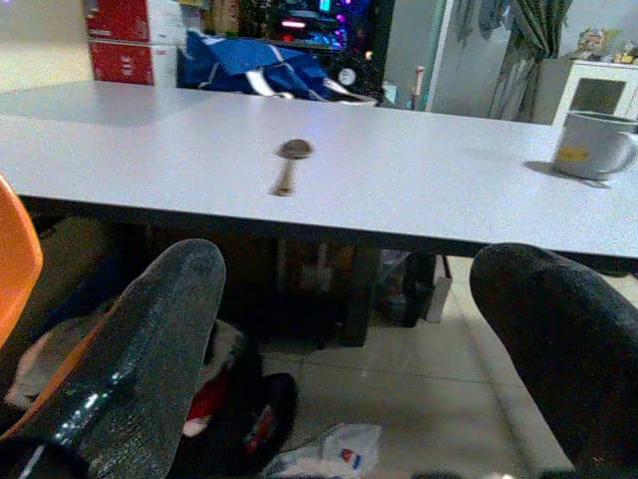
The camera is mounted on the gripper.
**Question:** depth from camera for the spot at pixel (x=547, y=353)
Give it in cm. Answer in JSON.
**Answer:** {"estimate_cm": 7.7}

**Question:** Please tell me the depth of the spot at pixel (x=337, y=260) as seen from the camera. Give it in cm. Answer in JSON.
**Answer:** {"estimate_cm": 123.4}

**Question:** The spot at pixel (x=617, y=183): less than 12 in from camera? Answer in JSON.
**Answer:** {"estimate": false}

